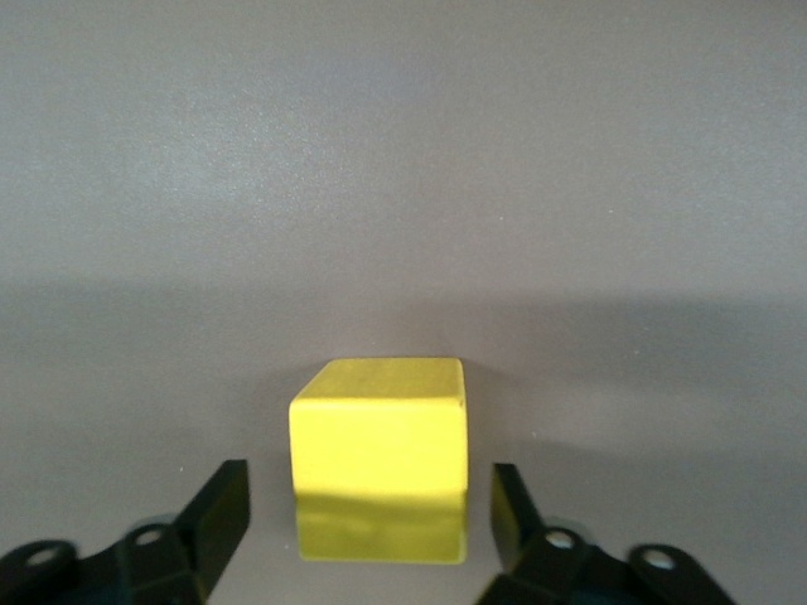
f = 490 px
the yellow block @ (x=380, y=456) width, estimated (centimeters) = 4.9
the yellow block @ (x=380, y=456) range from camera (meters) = 0.136
